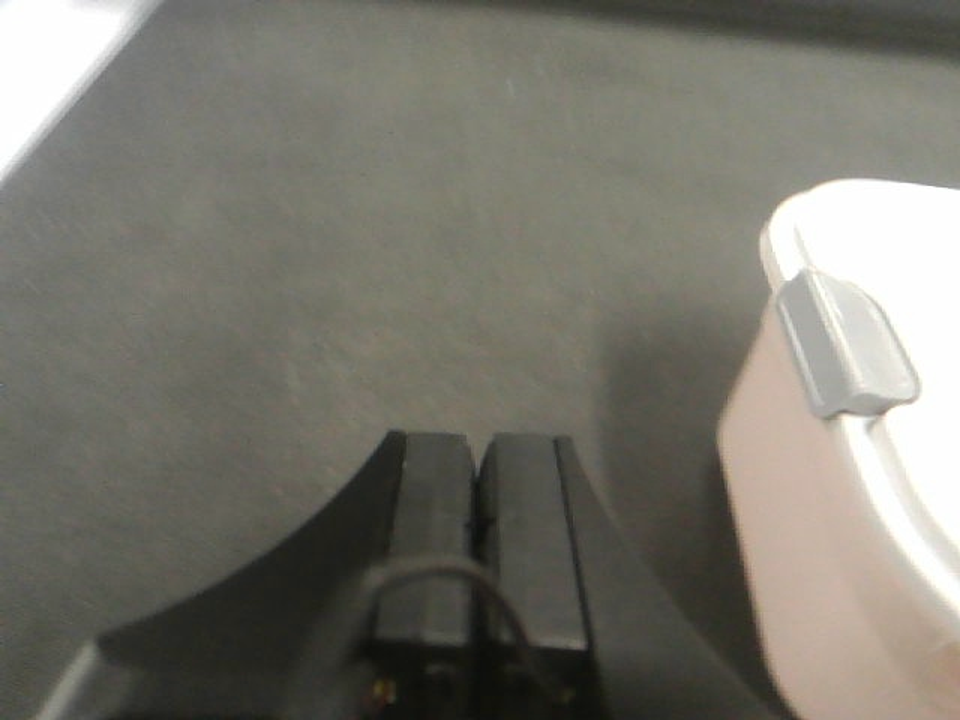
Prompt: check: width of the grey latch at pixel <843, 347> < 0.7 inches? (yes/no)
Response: no

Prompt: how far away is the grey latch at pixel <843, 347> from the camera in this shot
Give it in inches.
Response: 10.2 inches

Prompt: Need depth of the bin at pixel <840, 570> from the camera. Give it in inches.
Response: 10.5 inches

